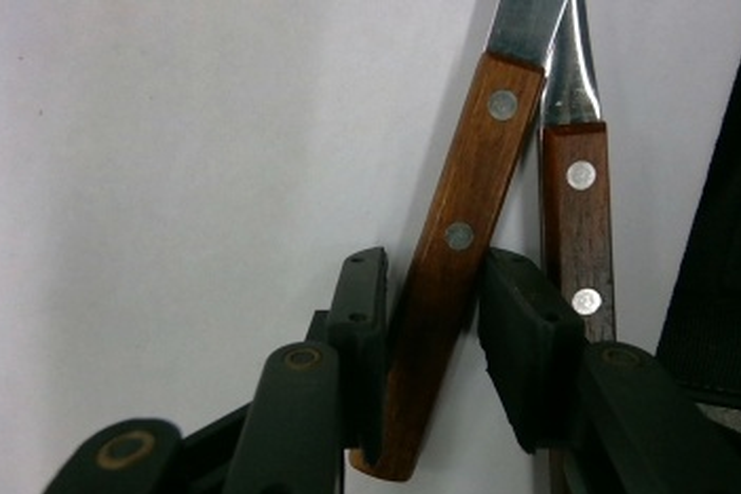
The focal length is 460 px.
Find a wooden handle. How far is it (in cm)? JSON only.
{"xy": [507, 85], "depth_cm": 9.6}
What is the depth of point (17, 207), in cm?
11.2
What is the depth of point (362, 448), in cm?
7.5
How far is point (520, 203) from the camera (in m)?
0.105
